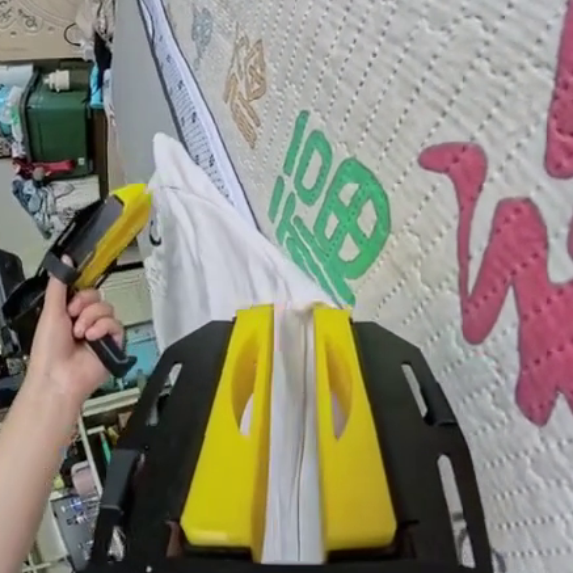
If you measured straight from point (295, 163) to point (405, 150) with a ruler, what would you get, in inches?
Measured in 3D, the distance from point (295, 163) to point (405, 150) is 3 inches.

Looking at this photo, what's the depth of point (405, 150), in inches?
Measured from the camera, point (405, 150) is 5 inches away.

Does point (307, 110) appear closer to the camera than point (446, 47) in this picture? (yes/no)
no

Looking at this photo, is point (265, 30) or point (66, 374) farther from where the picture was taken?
Of point (265, 30) and point (66, 374), the one farther from the camera is point (66, 374).

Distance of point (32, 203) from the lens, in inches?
Along the camera's viewing axis, point (32, 203) is 65 inches out.

